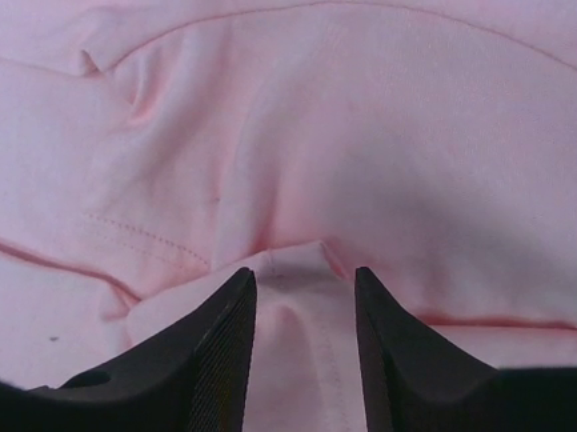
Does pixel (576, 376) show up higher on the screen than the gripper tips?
no
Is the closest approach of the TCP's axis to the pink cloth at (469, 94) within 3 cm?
no
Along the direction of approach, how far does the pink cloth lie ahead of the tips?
2.1 cm
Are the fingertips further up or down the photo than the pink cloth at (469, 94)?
down
